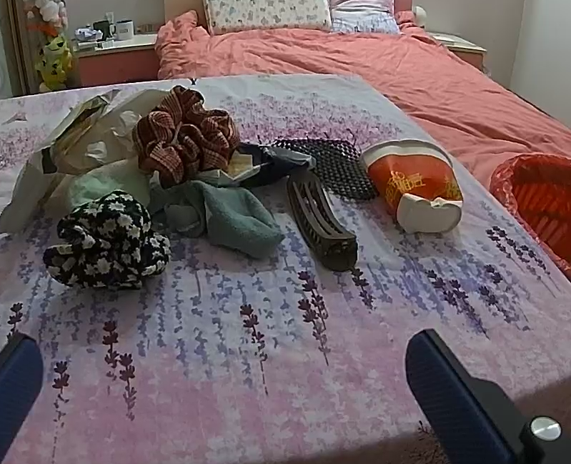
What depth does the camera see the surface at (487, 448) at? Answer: 7.5 centimeters
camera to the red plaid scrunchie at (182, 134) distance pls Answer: 33.0 centimeters
